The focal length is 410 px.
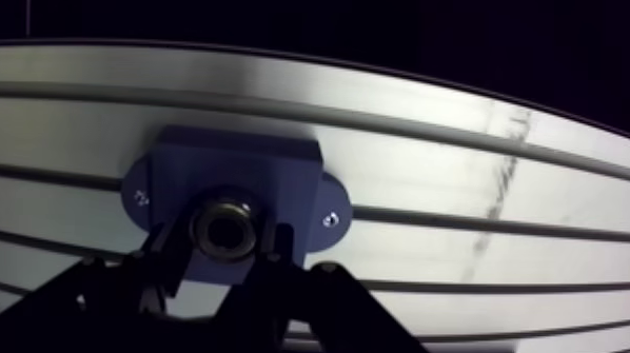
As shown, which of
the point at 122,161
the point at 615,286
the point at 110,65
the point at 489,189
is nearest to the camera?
the point at 110,65

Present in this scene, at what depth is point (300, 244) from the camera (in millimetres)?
191

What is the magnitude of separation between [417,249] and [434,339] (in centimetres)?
9.4

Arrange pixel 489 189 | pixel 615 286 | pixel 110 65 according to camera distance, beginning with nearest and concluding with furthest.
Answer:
1. pixel 110 65
2. pixel 489 189
3. pixel 615 286

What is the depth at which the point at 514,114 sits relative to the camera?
0.20 metres

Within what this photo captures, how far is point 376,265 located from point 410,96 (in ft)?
0.33

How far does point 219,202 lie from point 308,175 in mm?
40

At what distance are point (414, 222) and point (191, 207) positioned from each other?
123 millimetres

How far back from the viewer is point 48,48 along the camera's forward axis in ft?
0.53

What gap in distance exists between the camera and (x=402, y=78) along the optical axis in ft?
0.61

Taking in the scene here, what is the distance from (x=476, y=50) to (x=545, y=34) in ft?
0.17

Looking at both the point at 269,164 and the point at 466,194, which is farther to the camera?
the point at 466,194

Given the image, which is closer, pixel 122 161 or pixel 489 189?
pixel 122 161

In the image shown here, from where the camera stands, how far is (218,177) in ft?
0.57

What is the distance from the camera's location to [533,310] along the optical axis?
26.8cm

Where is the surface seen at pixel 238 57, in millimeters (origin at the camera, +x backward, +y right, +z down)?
(-175, -34, -54)

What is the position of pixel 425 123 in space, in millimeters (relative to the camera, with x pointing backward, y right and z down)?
(-200, 56, -27)

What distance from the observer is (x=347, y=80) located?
0.601 ft

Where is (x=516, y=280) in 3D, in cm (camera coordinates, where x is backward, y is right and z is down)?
(-25.0, 14.1, 7.1)

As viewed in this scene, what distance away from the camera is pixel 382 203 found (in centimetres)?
21.3

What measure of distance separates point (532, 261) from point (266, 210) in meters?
0.19

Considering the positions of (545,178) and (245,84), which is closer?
(245,84)

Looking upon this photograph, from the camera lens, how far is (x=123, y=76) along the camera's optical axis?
0.567 ft
